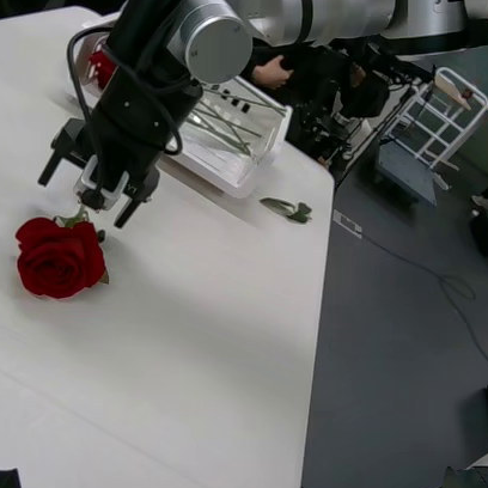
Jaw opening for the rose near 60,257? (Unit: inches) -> Somewhere near 3.2 in.
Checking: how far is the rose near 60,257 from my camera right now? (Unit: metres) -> The rose near 60,257 sits about 0.467 m away.
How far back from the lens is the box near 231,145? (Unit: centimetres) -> Roughly 94.2 cm from the viewpoint.
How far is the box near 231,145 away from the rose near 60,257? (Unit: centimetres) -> Close to 54.8 cm.
